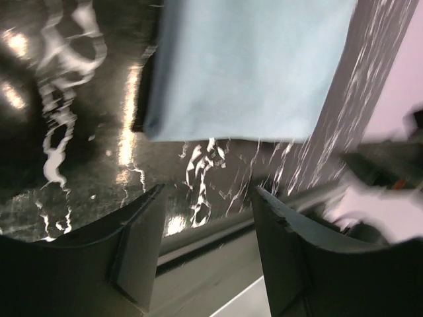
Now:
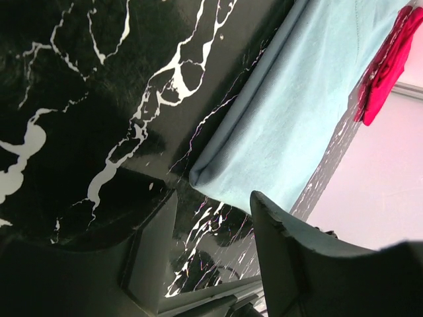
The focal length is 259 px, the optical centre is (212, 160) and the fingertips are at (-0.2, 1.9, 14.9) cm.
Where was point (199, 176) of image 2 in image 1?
[152, 130]
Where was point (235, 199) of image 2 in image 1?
[216, 133]
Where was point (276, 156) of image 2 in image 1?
[248, 75]
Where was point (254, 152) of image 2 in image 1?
[215, 82]
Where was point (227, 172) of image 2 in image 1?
[185, 115]
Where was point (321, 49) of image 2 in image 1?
out of view
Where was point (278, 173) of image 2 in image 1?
[262, 90]
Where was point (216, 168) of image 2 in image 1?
[163, 117]
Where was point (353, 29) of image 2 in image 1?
out of view
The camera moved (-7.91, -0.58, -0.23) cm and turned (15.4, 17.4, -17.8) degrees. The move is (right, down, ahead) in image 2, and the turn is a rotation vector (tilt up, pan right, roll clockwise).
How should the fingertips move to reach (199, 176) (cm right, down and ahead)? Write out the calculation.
Same point in image 1: (152, 130)
Lens distortion: small
Corrected for the turn = (152, 130) rotated by (-15.4, -17.4, 17.8) degrees = (64, 168)
Disparity in x = 64 − 199 = -135 px
Pixels from centre = 64 − 212 = -148 px
Depth = (focal length × move right − pixels from centre × move ahead) / disparity = (259 × (-7.91) − (-148) × (-0.23)) / (-135) = (-2048.69 − 34.04) / (-135) = -2082.73 / (-135) = 15.4 cm
Right of the camera = (x − centre x) × depth / focal length = (199 − 212) × 15.4 / 259 = -0.8 cm
Down from the camera = (y − centre y) × depth / focal length = (176 − 160) × 15.4 / 259 = 1.0 cm
From the fingertips = (right, down, depth) − fingertips = (-0.8, 1.0, 15.4) − (-0.2, 1.9, 14.9) = (-0.6, -0.9, 0.5) cm
Would the fingertips close on that exact spot? maybe
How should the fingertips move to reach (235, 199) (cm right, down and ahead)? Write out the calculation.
Same point in image 1: (216, 133)
Lens distortion: small
Corrected for the turn = (216, 133) rotated by (-15.4, -17.4, 17.8) degrees = (133, 193)
Disparity in x = 133 − 235 = -102 px
Pixels from centre = 133 − 212 = -79 px
Depth = (focal length × move right − pixels from centre × move ahead) / disparity = (259 × (-7.91) − (-79) × (-0.23)) / (-102) = (-2048.69 − 18.17) / (-102) = -2066.86 / (-102) = 20.3 cm
Right of the camera = (x − centre x) × depth / focal length = (235 − 212) × 20.3 / 259 = 1.8 cm
Down from the camera = (y − centre y) × depth / focal length = (199 − 160) × 20.3 / 259 = 3.1 cm
From the fingertips = (right, down, depth) − fingertips = (1.8, 3.1, 20.3) − (-0.2, 1.9, 14.9) = (2.0, 1.2, 5.4) cm
Would the fingertips close on that exact spot? no
